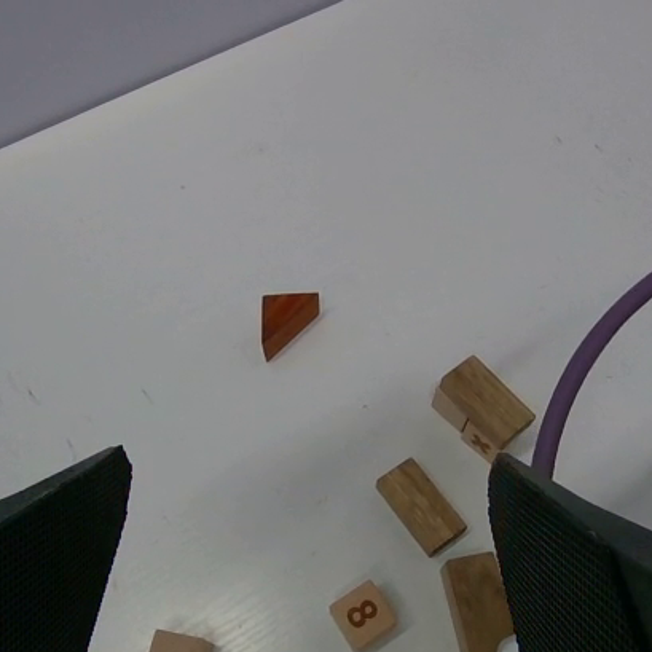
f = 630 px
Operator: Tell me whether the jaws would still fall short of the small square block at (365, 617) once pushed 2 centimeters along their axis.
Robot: Yes.
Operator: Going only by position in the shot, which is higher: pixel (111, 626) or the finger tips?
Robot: The finger tips.
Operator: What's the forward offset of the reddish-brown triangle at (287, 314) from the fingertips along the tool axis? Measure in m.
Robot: 0.252 meters.
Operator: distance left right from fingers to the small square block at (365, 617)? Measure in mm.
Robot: Right 27 millimeters.
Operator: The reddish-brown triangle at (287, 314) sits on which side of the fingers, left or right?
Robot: Left.
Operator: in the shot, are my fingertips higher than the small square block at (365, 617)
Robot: Yes.
